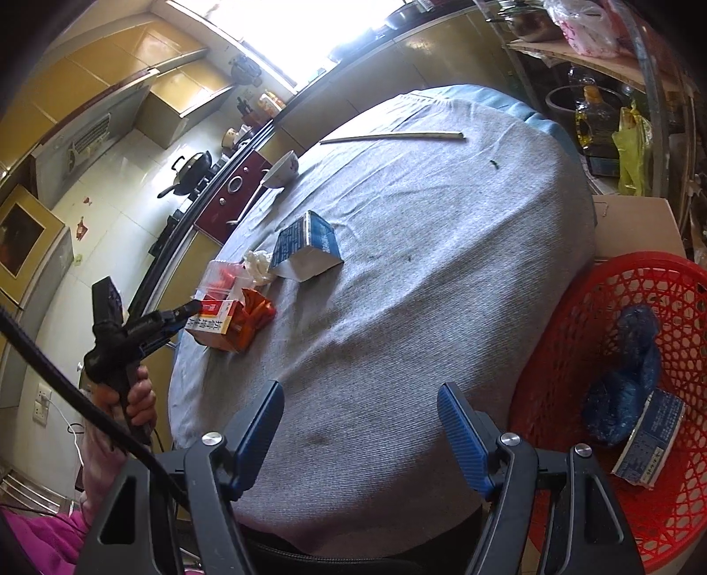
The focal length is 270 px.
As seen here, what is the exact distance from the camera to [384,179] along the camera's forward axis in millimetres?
308

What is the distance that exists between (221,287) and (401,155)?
0.33m

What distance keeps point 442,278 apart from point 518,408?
0.10 meters

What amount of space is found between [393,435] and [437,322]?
0.07 meters

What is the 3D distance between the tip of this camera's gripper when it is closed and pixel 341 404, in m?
0.07

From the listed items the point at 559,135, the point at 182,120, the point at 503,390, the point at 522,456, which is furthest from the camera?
the point at 182,120

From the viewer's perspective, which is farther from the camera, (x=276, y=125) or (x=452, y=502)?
(x=276, y=125)

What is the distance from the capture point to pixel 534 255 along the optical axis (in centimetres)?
13.6

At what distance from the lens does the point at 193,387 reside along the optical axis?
40.7 centimetres

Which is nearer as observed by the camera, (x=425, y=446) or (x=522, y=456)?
(x=522, y=456)

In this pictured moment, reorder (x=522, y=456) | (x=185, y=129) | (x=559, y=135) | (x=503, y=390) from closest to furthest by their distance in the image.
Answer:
1. (x=522, y=456)
2. (x=503, y=390)
3. (x=559, y=135)
4. (x=185, y=129)

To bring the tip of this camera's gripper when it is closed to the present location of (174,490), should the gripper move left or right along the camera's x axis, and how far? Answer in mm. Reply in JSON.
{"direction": "left", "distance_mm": 56}

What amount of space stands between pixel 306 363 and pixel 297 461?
8.5cm

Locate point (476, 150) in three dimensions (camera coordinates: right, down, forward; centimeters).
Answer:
(11.9, -16.3, 22.0)

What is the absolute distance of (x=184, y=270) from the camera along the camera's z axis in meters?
0.78

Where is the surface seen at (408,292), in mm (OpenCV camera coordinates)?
(35, -14, 189)

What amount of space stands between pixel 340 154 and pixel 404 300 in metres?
0.44

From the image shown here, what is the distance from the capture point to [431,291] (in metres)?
0.18

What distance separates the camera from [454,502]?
137 millimetres

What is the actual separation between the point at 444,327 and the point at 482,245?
61 millimetres

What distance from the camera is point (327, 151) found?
1.855 ft

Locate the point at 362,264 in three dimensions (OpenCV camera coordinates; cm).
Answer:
(0.4, -4.5, 25.0)

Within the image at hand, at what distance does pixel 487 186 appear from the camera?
0.621ft

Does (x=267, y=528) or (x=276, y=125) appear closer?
(x=267, y=528)

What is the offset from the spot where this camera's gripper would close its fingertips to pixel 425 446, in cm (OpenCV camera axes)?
(3.6, 3.6, 0.2)

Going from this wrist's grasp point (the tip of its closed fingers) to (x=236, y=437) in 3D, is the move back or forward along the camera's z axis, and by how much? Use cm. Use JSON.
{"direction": "back", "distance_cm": 5.2}

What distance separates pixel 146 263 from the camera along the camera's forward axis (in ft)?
3.62
